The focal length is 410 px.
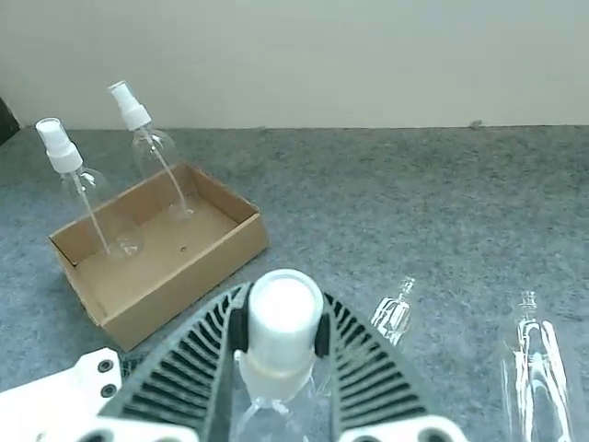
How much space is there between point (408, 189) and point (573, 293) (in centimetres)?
16.3

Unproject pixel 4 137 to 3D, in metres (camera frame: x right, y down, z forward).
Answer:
(-0.466, -0.130, 0.642)

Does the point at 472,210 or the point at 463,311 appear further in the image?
the point at 472,210

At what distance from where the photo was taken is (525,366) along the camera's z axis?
26.9 centimetres

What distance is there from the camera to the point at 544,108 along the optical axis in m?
0.431

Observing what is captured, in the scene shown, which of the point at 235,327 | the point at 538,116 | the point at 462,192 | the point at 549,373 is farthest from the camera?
the point at 538,116

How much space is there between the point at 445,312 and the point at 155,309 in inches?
8.79

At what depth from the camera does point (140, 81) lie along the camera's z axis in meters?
0.571

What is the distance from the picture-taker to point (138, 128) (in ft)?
1.217

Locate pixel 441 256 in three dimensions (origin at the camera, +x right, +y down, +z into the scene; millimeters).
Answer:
(112, 29, 341)

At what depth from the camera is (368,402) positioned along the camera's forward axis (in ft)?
0.276

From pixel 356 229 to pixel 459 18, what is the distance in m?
0.224

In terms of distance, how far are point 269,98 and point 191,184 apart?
6.53 inches

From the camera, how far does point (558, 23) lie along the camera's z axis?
373 mm

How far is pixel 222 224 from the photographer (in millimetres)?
413

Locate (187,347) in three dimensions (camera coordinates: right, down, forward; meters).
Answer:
(-0.028, 0.030, 0.099)

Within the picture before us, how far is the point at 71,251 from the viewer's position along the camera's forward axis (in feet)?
1.311

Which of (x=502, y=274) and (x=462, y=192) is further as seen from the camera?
(x=462, y=192)

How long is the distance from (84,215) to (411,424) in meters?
0.370

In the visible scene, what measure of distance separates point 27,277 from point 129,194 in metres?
0.129

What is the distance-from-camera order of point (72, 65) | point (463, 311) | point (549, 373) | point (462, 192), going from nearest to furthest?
point (549, 373) < point (463, 311) < point (462, 192) < point (72, 65)

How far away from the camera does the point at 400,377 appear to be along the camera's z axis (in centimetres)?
9.1
